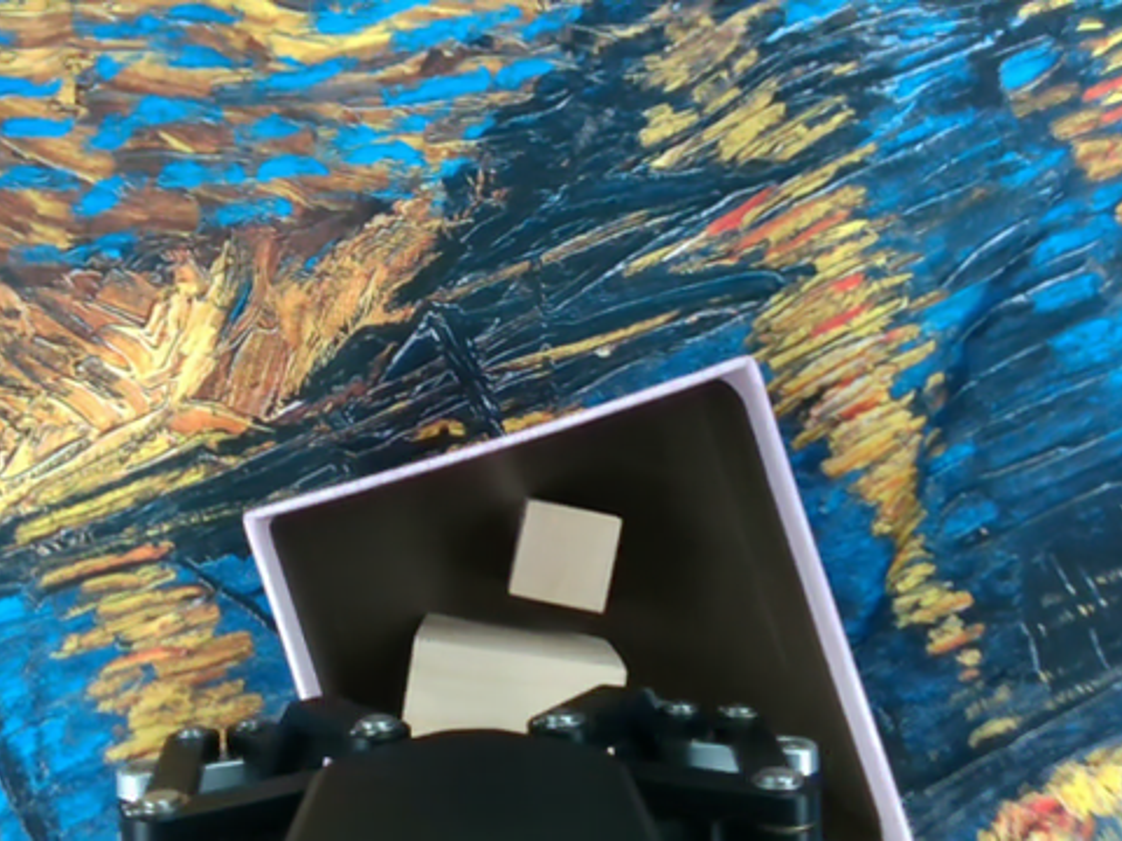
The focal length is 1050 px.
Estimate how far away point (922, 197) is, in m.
0.36
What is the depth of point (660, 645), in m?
0.35
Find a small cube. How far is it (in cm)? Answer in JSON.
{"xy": [569, 536], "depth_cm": 32.8}
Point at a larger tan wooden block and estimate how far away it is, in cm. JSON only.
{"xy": [496, 673], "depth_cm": 30.0}
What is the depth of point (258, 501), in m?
0.36
